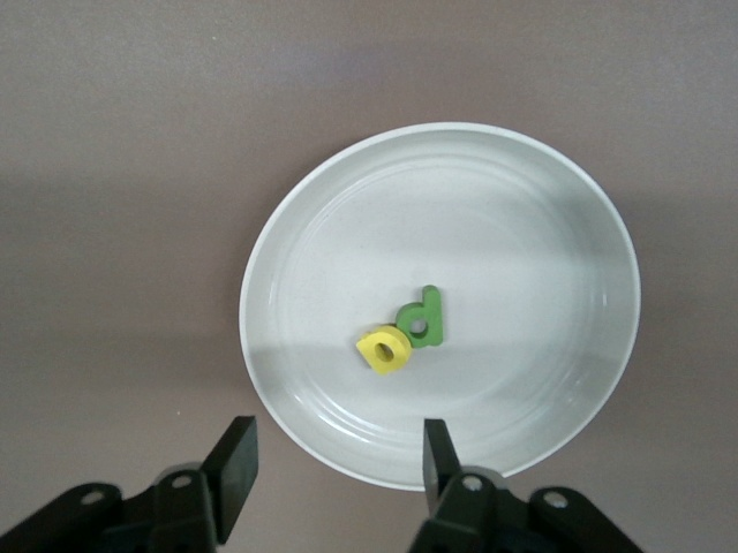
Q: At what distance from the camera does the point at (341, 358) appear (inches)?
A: 9.8
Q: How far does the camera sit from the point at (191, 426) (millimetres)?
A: 269
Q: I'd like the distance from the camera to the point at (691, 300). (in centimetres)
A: 24.6
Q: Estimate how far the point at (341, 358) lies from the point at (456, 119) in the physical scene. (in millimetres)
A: 139
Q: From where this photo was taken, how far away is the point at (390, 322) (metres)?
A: 0.244
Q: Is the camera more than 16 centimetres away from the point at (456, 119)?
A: yep
